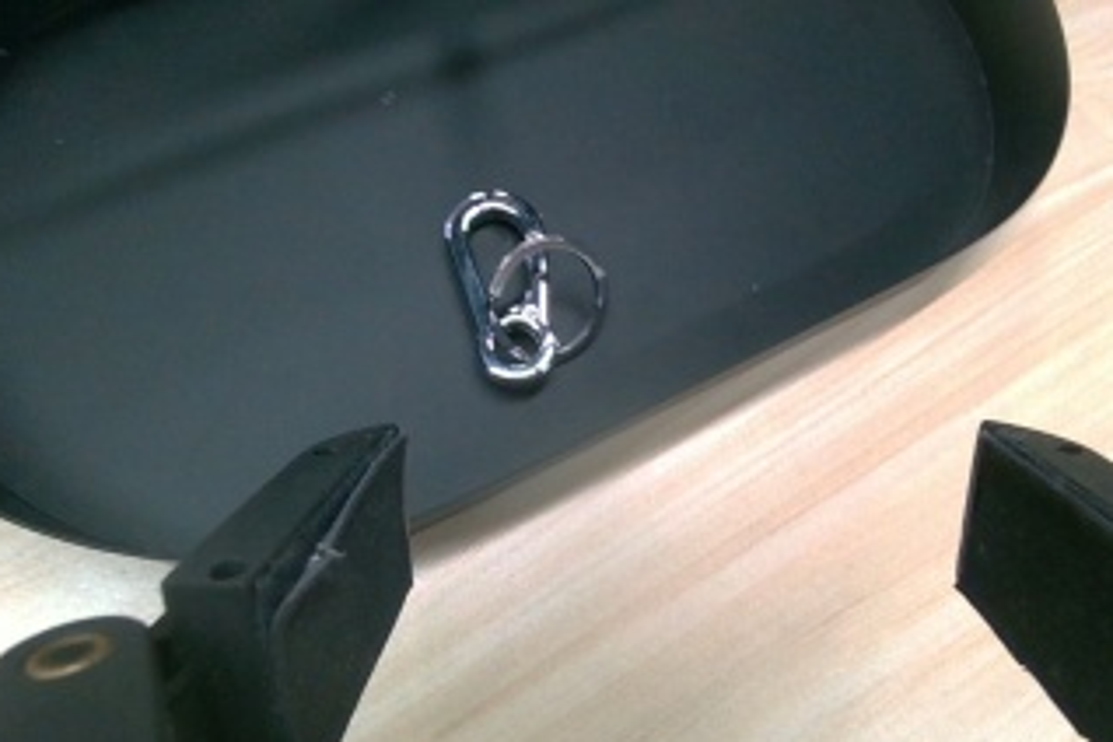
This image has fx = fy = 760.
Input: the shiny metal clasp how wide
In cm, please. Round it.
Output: 3 cm.
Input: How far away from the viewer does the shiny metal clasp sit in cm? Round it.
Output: 18 cm.
